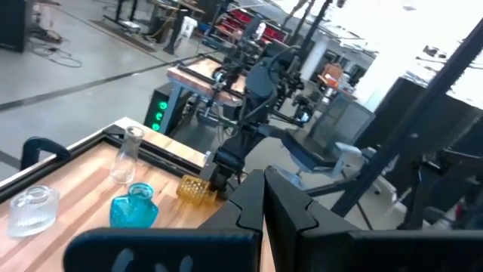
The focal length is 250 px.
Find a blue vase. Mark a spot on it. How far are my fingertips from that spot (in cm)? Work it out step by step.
Where the fingertips would meet: pixel (265, 180), depth ≈ 11.0 cm
Blue vase: pixel (133, 207), depth ≈ 45.2 cm
Ahead = object depth - fingertip depth = 45.2 - 11.0 = 34.2 cm
Right of the fingertips ≈ -21.4 cm
Down from the fingertips ≈ 11.0 cm
Distance = sqrt(ahead^2 + right^2 + down^2) = sqrt(34.2^2 + (-21.4)^2 + 11.0^2) = 41.8 cm
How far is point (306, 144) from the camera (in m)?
2.440
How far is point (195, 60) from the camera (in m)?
2.311
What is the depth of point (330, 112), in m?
2.647
